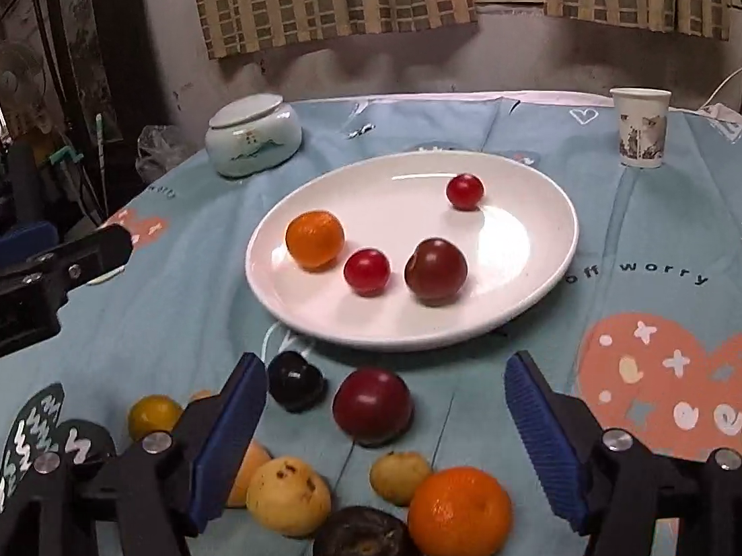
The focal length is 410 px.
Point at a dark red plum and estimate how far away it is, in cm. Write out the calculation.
Location: (436, 271)
Endpoints: (418, 301), (454, 245)
Apparent size = sqrt((454 - 418)**2 + (301 - 245)**2) = 67 px
True size ~ 4.2 cm
Depth = focal length * true size / apparent size = 410 * 4.2 / 67 = 25.7 cm
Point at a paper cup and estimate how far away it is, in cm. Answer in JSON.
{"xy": [641, 126], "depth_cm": 36.2}
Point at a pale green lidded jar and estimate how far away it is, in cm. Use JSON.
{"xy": [254, 136], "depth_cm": 48.9}
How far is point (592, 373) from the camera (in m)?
0.208
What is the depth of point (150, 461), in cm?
6.2
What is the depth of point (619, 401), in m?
0.189
